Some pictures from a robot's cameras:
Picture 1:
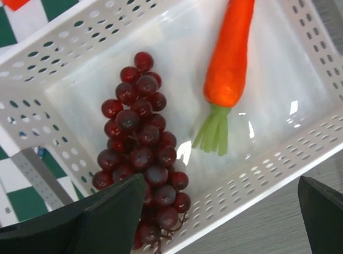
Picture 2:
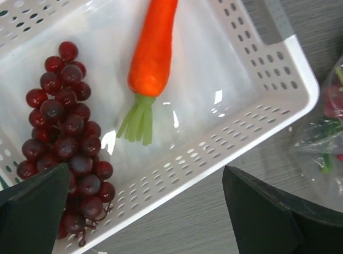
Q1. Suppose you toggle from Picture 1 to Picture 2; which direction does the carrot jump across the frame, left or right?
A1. left

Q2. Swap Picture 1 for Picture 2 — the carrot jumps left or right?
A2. left

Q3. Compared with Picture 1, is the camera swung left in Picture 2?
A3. no

